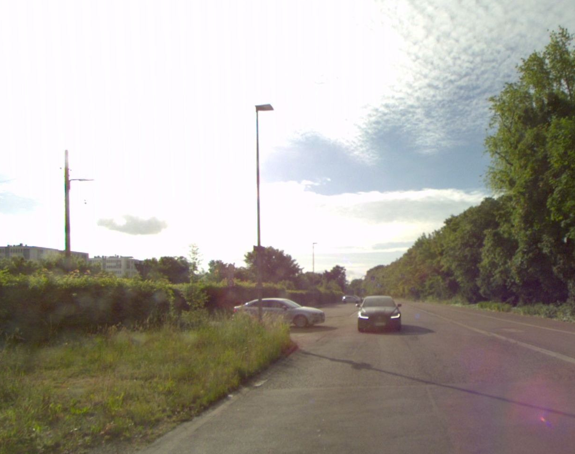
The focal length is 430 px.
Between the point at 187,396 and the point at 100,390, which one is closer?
the point at 187,396

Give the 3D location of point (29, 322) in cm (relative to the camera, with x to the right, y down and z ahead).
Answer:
(-679, 275, 1360)

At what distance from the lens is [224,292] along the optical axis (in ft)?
96.7

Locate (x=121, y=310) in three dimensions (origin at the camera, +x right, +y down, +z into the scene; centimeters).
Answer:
(-580, 319, 1752)

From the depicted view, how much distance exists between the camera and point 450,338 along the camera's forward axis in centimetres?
1074

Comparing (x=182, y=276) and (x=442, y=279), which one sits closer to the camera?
(x=442, y=279)

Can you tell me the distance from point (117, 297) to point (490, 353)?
44.5ft

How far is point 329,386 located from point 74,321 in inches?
389

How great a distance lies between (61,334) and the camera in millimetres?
14223

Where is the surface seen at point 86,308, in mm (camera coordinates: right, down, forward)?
(-6029, 2685, 15262)

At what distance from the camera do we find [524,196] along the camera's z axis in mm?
20145

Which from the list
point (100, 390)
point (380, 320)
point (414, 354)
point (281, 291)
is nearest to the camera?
point (100, 390)

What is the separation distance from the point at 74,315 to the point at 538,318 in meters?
16.3

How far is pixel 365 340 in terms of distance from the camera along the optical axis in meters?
15.0

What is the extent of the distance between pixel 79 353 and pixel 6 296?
2.68 metres

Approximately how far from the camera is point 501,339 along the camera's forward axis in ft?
32.6

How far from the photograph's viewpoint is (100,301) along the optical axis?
16.2 metres

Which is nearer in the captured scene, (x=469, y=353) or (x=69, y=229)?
(x=469, y=353)

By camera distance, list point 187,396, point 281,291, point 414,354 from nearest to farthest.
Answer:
point 187,396 → point 414,354 → point 281,291

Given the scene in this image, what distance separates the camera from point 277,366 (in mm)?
10305

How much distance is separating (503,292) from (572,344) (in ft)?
93.0

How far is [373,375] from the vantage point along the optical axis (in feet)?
27.6

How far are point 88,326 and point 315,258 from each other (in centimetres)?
4256
